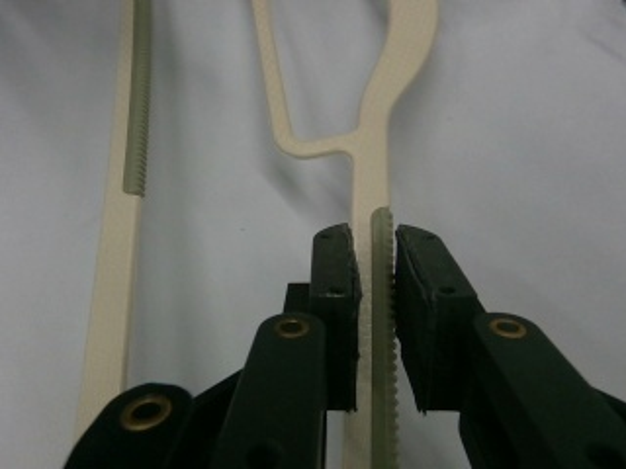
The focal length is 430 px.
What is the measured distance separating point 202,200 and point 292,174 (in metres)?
0.033

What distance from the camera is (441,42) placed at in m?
0.172

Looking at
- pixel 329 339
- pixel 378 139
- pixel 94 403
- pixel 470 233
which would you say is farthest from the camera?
pixel 470 233

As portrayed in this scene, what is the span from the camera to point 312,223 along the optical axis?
0.145m

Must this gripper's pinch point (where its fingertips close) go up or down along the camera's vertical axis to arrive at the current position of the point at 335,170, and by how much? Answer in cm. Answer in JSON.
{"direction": "up", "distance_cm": 2.9}

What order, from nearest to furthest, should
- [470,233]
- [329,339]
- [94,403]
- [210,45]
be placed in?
[329,339] < [94,403] < [470,233] < [210,45]

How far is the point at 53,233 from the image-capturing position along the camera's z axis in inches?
6.01

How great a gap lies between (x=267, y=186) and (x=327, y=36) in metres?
0.075

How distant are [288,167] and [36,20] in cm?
14.3

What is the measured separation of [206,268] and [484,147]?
10.6cm

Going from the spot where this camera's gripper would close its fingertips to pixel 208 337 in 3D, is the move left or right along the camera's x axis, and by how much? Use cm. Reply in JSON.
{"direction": "left", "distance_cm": 4.7}

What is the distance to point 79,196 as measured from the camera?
0.518 feet

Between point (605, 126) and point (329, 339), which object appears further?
point (605, 126)

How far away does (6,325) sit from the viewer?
5.53 inches

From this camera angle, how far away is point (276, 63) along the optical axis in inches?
6.81

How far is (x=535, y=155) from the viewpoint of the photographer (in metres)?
0.148

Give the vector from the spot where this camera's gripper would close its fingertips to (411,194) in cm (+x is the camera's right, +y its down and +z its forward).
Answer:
(1.9, -2.0, 3.4)

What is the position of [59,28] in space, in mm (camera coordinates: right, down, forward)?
(-113, -92, 194)

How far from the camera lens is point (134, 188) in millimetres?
134

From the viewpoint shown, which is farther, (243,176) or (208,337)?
(243,176)

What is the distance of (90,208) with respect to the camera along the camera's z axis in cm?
15.6

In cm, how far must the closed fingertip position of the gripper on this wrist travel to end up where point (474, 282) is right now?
4.2

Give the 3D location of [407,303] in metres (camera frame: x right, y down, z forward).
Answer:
(0.019, 0.014, 0.082)

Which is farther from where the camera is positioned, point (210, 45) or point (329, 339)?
point (210, 45)

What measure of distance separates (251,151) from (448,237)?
7.7cm

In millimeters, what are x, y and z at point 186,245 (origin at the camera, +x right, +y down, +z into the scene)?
(-42, 4, 146)

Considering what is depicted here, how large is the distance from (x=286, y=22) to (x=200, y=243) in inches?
4.15
